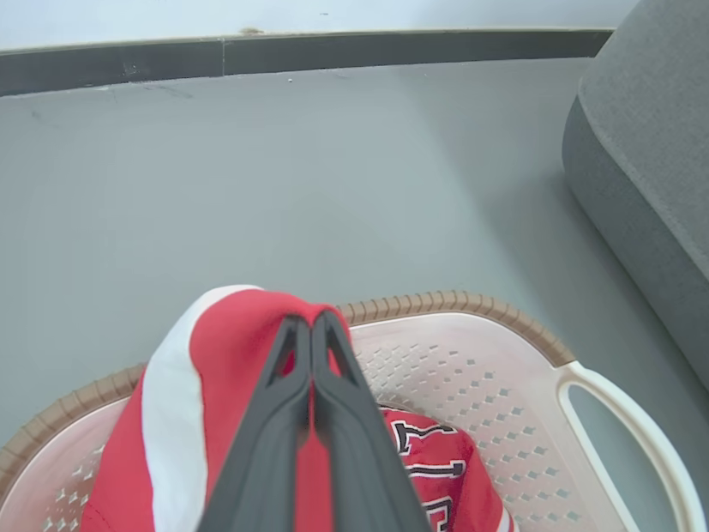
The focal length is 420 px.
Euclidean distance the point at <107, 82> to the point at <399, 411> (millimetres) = 481
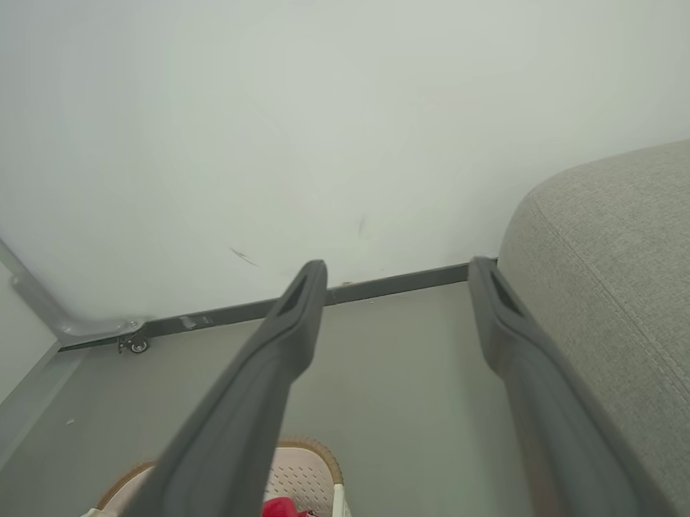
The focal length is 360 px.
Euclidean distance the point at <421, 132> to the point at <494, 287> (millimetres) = 584
